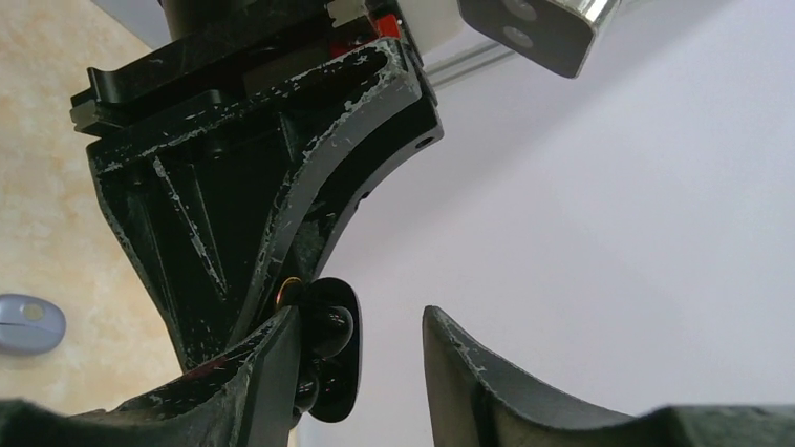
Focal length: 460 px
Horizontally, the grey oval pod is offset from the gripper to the left.
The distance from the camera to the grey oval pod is 35.1 centimeters.
